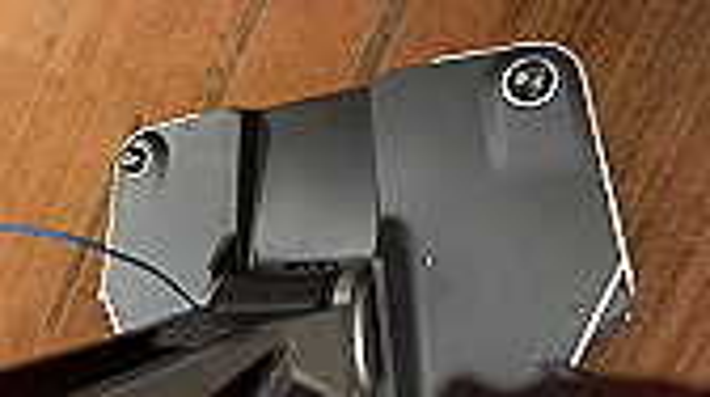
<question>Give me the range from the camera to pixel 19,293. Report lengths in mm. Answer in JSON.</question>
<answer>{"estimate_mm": 1016}</answer>
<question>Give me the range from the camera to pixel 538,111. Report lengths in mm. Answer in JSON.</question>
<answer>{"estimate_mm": 397}</answer>
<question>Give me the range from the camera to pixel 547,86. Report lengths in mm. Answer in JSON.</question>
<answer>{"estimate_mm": 396}</answer>
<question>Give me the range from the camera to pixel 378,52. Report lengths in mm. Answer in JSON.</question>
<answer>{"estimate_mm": 753}</answer>
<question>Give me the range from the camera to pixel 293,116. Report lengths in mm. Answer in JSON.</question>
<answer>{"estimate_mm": 535}</answer>
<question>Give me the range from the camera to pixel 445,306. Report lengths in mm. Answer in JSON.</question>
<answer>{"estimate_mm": 391}</answer>
